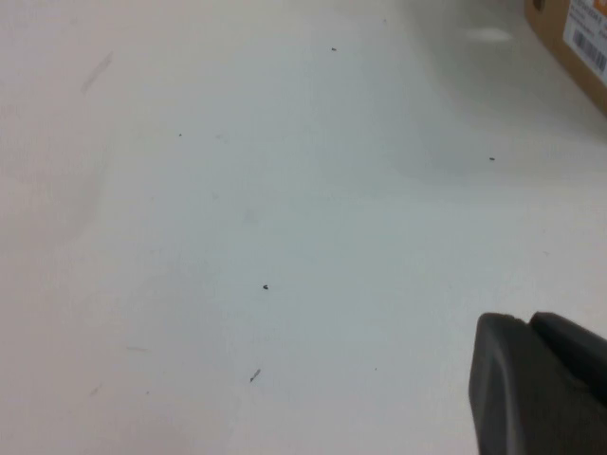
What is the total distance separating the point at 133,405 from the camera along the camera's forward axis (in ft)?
0.782

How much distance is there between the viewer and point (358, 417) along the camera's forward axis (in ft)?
0.758

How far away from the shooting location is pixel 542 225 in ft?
1.020

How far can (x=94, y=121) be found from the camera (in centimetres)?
39.9

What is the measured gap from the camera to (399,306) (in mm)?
272

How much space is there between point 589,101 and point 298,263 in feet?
0.807

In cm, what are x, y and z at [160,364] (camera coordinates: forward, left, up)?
(25.2, 6.1, -5.4)

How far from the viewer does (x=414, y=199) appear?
32.9 centimetres

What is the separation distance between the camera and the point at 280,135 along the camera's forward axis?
38.2 centimetres

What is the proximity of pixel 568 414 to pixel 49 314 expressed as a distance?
0.829 feet

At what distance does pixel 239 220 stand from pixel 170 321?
0.249 ft

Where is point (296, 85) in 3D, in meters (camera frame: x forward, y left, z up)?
(0.429, 0.003, 0.115)

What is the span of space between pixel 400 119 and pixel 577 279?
0.534 feet

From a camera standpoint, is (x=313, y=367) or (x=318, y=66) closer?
(x=313, y=367)

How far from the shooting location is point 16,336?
0.266 metres

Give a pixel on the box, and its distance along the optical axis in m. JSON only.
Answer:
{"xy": [575, 44], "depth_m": 0.396}

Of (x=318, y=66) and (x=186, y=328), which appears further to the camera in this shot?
(x=318, y=66)

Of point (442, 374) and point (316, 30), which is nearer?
point (442, 374)
